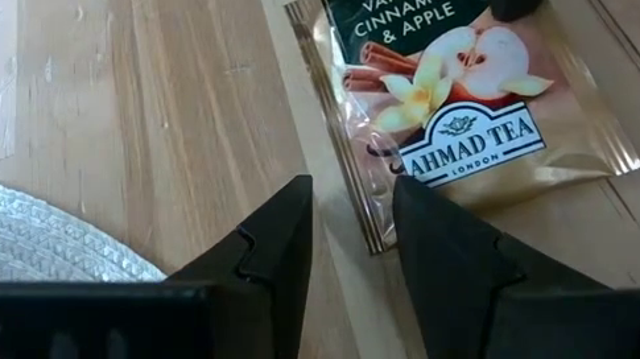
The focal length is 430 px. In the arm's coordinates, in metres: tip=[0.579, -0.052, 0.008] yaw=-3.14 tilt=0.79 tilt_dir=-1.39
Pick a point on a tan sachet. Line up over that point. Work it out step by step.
Tan sachet: at (466, 108)
Spot straight below the gripper: (363, 199)
Error right in the image ≈ 0.027 m
Error up in the image ≈ 0.018 m
Image right, in the arm's axes = (cos(yaw), sin(yaw)) = (cos(-3.14), sin(-3.14)) = (-1.000, -0.002)
Image up, in the arm's axes = (-sin(yaw), cos(yaw)) = (0.002, -1.000)
Move = error right * image right + error up * image up = 0.027 * (-1.000, -0.002) + 0.018 * (0.002, -1.000) = (-0.027, -0.018) m
Goal = tip + move = (0.579, -0.052) + (-0.027, -0.018) = (0.552, -0.070) m
Distance to move = sqrt((-0.027)^2 + (-0.018)^2) = 0.032 m
Lined up before the move (within 0.02 m)? 0.032 >= 0.02, so no
